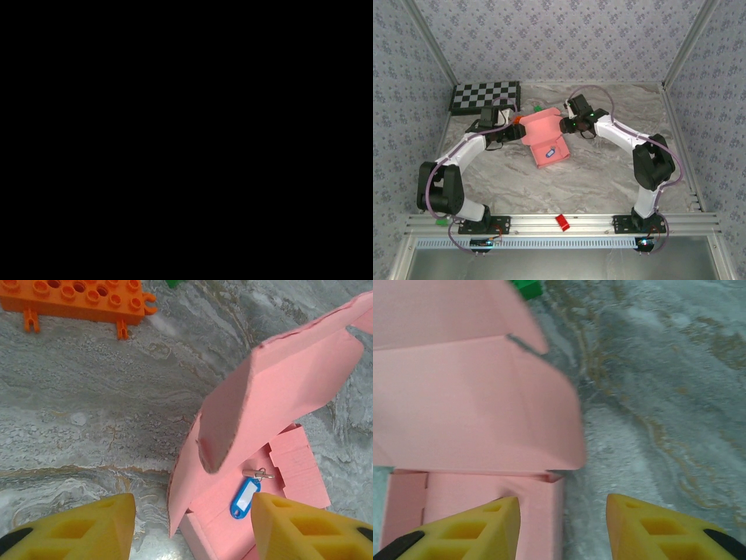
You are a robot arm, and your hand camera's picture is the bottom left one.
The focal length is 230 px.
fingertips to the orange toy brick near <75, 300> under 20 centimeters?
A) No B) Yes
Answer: B
